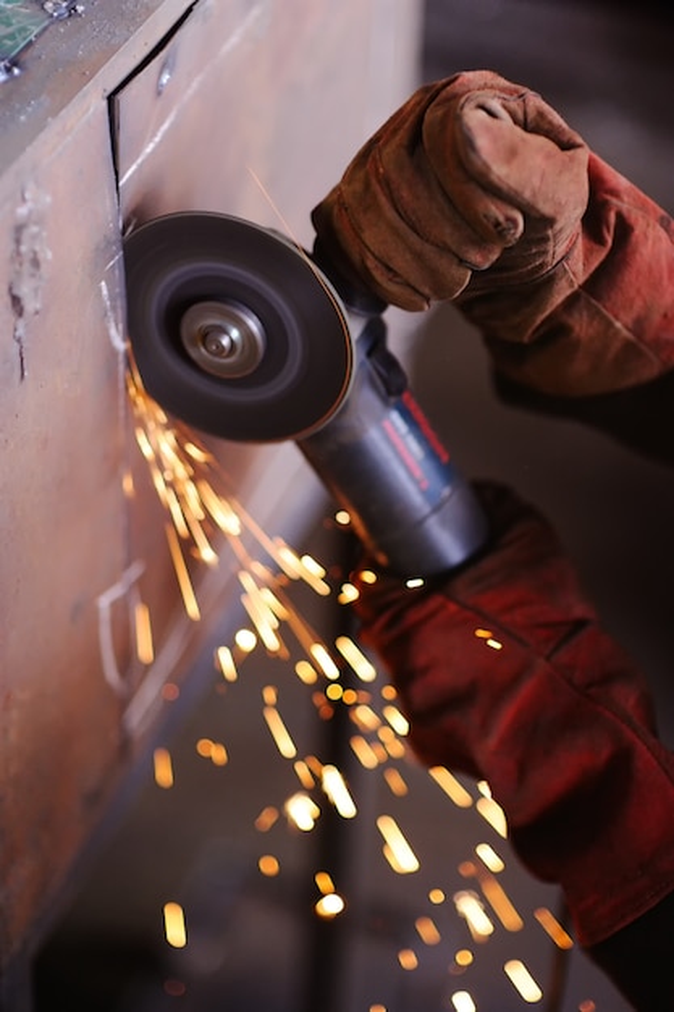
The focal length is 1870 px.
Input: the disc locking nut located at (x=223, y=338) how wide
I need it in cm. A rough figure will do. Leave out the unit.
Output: 5
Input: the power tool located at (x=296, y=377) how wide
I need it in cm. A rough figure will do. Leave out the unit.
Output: 10
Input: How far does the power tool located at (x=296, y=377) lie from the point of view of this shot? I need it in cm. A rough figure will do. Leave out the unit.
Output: 95
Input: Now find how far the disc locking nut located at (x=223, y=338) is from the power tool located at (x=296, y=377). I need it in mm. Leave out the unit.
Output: 42
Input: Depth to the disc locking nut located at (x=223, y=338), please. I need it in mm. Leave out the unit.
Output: 945
